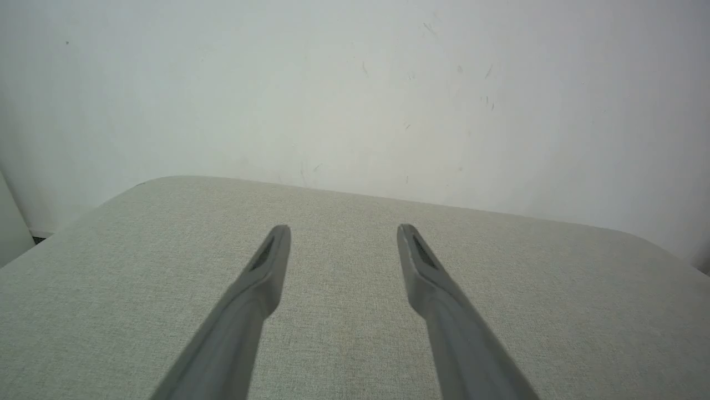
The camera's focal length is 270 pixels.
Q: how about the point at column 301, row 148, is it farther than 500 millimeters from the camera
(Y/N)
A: Y
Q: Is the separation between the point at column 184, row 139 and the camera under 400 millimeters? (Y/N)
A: N
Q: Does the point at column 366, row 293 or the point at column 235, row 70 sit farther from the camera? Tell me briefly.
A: That's the point at column 235, row 70.
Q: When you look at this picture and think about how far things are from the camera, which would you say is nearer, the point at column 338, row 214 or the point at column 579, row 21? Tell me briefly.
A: the point at column 338, row 214
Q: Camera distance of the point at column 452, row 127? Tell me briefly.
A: Depth: 638 millimeters.
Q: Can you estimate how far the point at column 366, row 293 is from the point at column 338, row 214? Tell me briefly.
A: Best guess: 167 millimeters.
